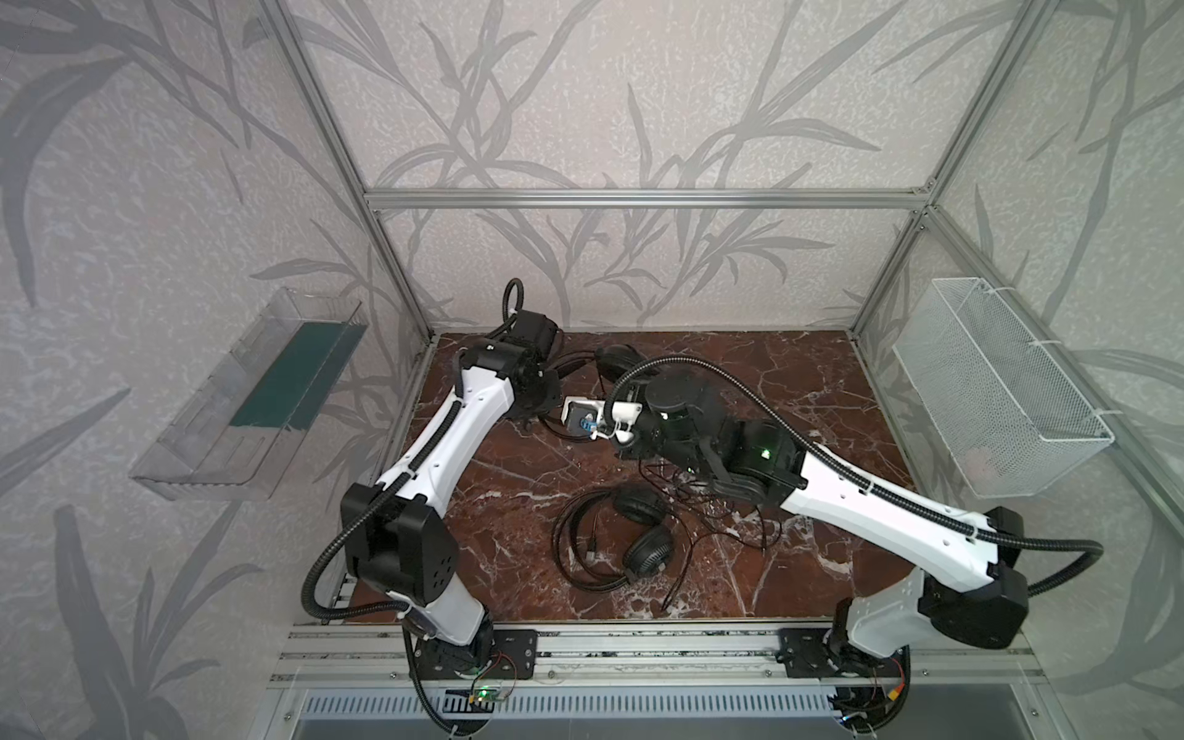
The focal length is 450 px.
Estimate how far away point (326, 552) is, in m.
0.399
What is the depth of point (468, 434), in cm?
50.6
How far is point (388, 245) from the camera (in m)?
1.032
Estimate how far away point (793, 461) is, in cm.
46.0
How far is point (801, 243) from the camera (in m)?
1.078
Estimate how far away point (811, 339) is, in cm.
123.1
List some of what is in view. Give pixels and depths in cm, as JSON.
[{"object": "green mat in bin", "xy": [306, 371], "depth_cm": 66.5}, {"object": "aluminium frame crossbar", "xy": [378, 201], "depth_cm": 95.6}]
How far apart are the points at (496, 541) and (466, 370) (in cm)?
45.9
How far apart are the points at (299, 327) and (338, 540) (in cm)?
55.5
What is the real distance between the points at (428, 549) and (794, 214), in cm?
97.7
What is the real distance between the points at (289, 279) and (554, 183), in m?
0.520
